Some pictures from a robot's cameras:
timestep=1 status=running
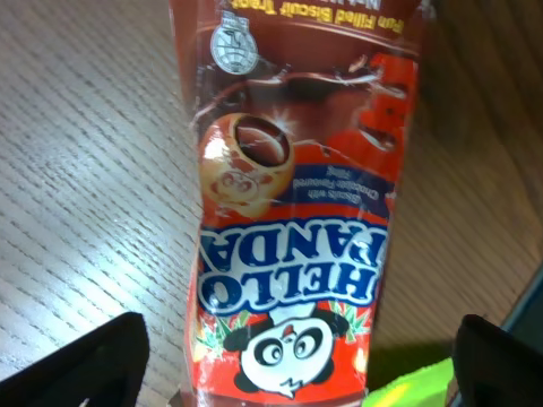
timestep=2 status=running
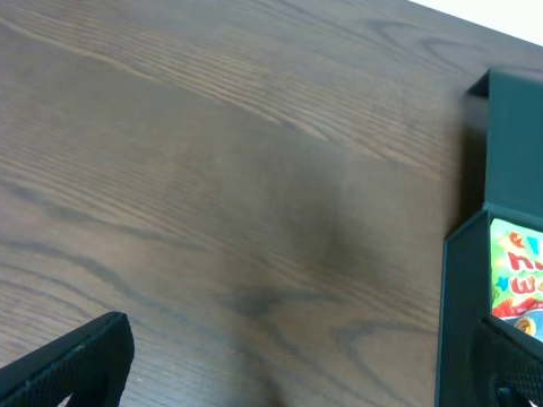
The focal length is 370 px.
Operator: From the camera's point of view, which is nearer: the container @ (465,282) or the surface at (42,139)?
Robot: container @ (465,282)
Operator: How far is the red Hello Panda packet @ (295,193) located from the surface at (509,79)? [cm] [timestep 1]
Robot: 10.5
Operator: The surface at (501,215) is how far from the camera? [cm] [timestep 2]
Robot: 32.5
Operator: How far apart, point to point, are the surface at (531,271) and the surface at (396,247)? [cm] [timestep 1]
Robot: 7.1
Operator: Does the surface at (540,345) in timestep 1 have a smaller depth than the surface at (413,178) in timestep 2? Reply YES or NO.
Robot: YES
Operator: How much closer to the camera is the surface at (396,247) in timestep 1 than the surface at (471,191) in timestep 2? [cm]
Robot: 26.8
